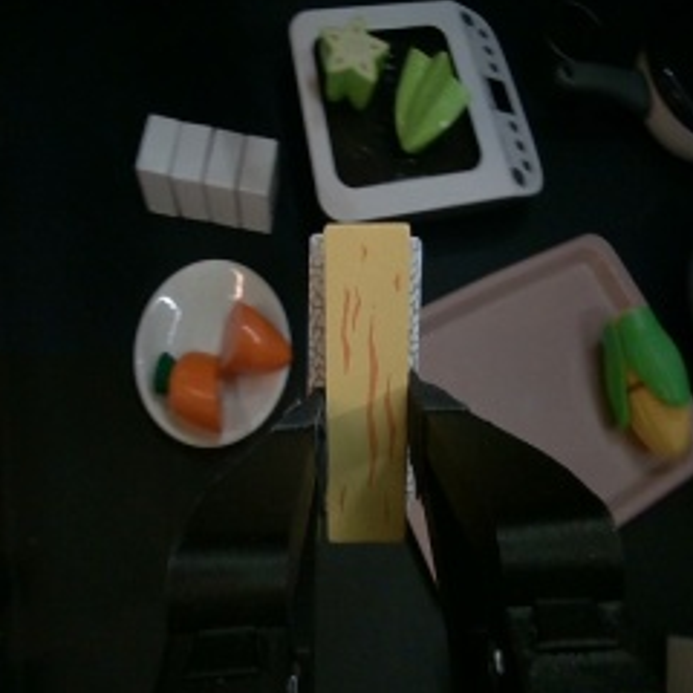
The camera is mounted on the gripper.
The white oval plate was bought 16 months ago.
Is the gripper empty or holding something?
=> Holding something
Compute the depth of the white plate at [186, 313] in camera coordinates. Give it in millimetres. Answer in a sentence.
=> From the look of it, the white plate at [186, 313] is 285 mm from the camera.
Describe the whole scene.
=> A gripper holds a yellow, orange-streaked block over a dark surface. Around it are a white plate with orange toy pieces, a white device with green star-shaped pieces on top, and a pinkish tray with a toy corn cob. A white ridged block sits at the upper left, and part of a pan-like item shows at the upper right.
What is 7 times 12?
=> 84
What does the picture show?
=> A black gripper holds a yellow block with orange streaks above a dark surface with toy food and dishes.
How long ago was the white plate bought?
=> The white plate was bought 16 months ago.
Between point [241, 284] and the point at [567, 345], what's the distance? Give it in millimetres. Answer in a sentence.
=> Between point [241, 284] and the point at [567, 345], the distance is 227 mm.
